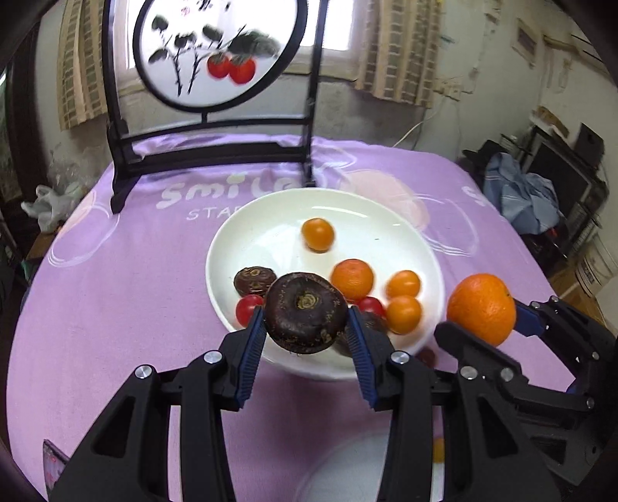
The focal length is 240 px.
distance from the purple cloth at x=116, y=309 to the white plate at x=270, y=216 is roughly 227 millimetres
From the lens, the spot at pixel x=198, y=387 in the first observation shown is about 60 millimetres away.
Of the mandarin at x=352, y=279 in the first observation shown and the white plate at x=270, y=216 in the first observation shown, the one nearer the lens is the mandarin.
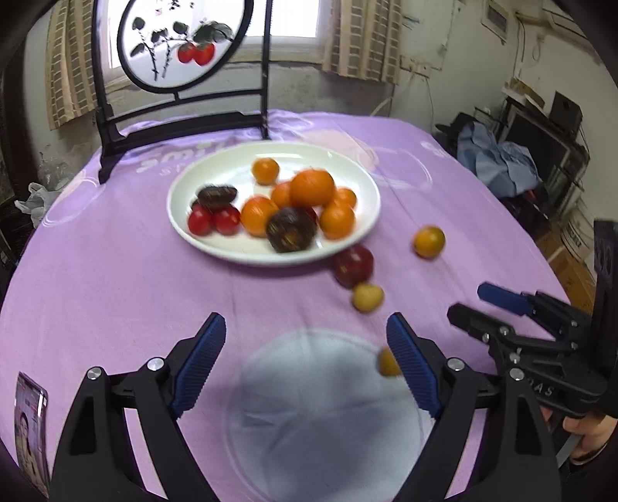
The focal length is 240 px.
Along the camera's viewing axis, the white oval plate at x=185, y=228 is 220 millimetres out.
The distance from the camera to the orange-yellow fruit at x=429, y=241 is 237 millimetres.
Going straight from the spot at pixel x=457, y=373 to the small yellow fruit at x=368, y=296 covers 131 millimetres.
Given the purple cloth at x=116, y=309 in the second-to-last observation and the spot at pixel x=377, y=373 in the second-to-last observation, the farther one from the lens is the purple cloth at x=116, y=309 in the second-to-last observation.
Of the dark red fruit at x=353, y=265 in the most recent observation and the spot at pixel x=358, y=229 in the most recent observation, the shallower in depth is the dark red fruit at x=353, y=265 in the most recent observation.
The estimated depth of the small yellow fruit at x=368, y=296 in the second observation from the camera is 194 millimetres.
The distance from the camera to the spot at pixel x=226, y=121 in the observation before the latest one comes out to 318 millimetres.
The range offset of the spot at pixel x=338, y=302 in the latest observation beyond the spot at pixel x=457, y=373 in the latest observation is 146 millimetres.
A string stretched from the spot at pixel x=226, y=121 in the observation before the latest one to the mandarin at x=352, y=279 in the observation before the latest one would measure 303 millimetres.
